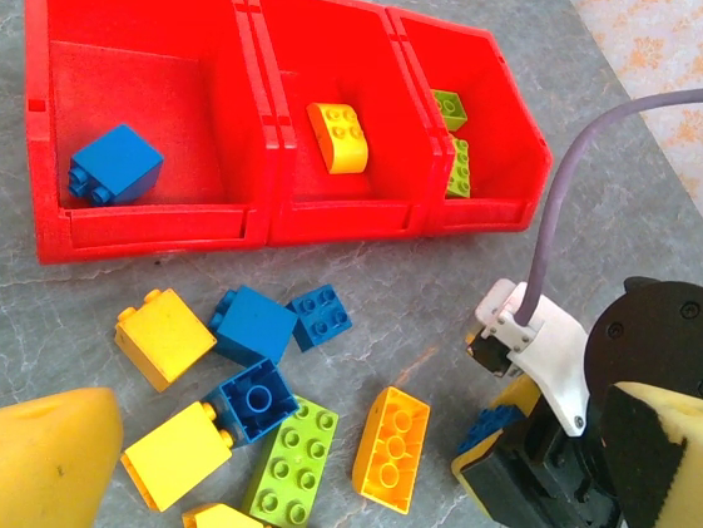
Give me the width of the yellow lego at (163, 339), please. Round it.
About 0.04 meters.
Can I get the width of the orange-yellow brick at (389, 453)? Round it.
About 0.04 meters.
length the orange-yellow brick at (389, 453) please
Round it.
About 0.06 meters.
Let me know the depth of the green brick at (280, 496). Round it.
About 0.25 meters.
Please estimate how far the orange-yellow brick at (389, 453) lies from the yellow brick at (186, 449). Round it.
About 0.12 meters.
